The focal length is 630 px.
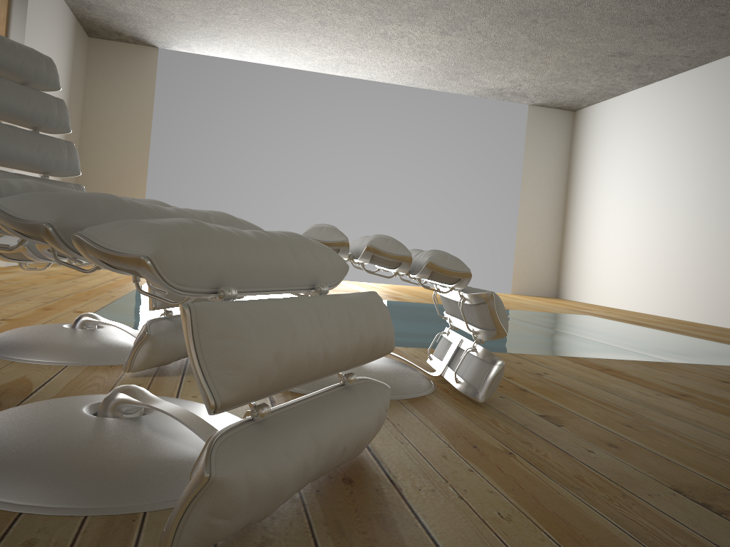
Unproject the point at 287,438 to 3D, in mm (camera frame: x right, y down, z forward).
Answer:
(-102, 242, 830)

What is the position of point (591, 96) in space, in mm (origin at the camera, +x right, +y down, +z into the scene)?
(2680, -1873, 7481)

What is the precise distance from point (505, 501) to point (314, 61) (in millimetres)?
6656

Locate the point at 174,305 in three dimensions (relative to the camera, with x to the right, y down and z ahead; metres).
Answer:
(-0.25, 0.07, 0.83)

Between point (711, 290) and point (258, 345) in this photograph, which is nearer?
point (258, 345)

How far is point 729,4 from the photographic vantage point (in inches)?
185

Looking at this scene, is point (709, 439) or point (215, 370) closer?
point (215, 370)

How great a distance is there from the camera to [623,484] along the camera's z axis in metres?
1.13

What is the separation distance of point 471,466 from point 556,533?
27 cm

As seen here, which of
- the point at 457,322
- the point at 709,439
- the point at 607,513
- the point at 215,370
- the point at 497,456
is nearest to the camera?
the point at 215,370

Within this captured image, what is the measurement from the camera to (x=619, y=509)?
39.8 inches

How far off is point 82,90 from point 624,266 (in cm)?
624

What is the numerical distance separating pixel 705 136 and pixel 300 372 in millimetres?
6214

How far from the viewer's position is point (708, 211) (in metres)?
5.81

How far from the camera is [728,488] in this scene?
117cm

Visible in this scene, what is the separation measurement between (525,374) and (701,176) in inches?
186

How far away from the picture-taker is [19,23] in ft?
16.1

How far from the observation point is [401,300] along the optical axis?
517 centimetres

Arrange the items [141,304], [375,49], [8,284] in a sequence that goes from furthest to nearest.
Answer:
[375,49]
[8,284]
[141,304]

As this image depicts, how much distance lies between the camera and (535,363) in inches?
96.9

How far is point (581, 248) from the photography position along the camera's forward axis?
7.82m

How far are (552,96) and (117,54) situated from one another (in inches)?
200
